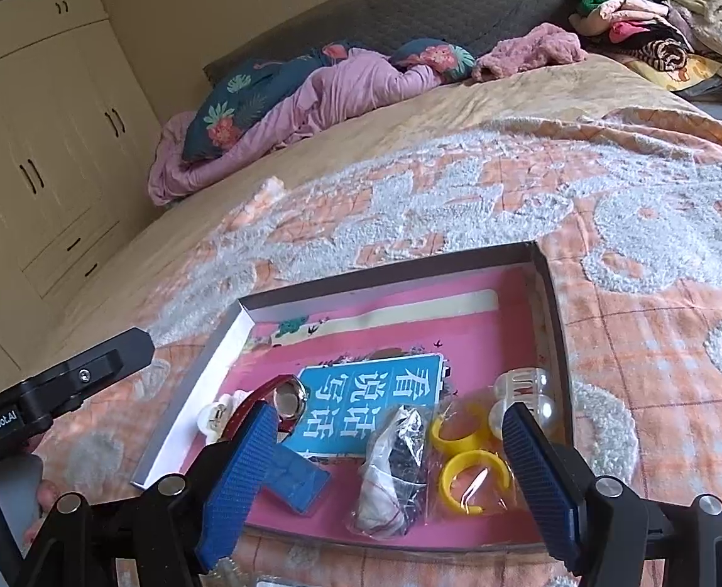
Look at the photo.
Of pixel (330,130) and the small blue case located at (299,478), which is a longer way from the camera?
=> Pixel (330,130), I'd say.
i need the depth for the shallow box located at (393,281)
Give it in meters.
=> It's 0.340 meters away.
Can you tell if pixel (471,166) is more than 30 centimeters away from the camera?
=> yep
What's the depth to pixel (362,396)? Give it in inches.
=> It's 10.6 inches away.
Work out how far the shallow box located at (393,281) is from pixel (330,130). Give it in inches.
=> About 45.9 inches apart.
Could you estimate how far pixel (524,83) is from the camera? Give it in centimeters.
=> Estimated at 92.7 centimeters.
